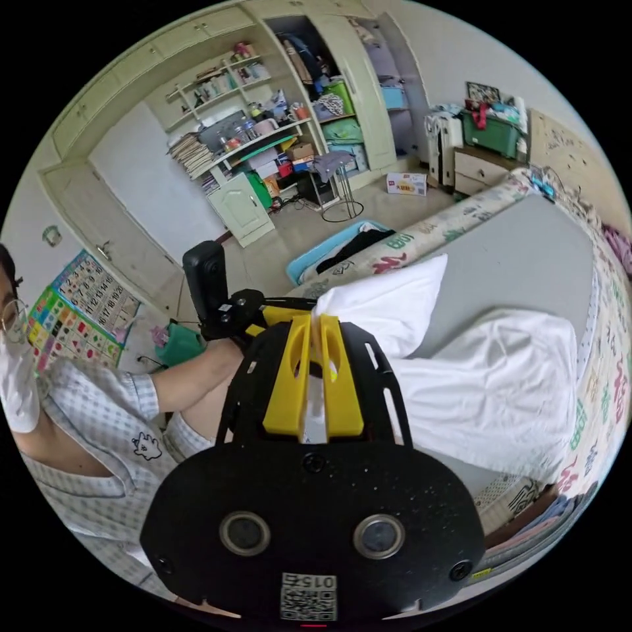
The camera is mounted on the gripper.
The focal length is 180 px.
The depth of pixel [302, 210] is 7.6 feet.
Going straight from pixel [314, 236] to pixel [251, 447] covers 6.9 feet.
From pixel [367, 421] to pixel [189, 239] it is 11.1 feet.
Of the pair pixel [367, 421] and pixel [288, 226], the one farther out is pixel [288, 226].
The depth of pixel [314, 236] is 6.3 feet.
